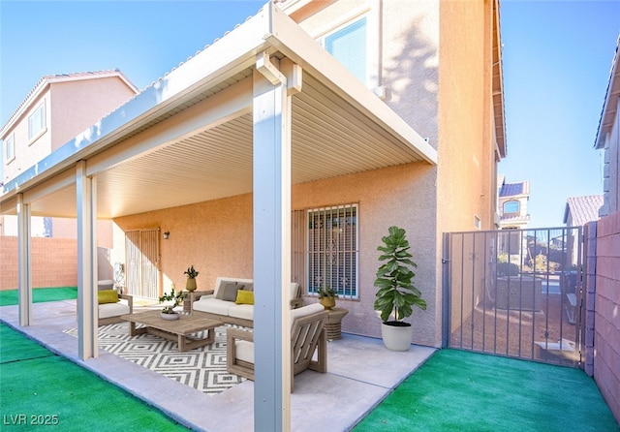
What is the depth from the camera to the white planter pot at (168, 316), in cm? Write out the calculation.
Edges: (160, 315), (179, 316)
Physical size parallel to the image plane ~ 35.1 cm
Size in pixels = sqrt((179 - 160)**2 + (316 - 315)**2) = 19 px
Focal length ~ 330 px
Depth = focal length * physical size / size in pixels = 330 * 35.1 / 19 = 609.6 cm
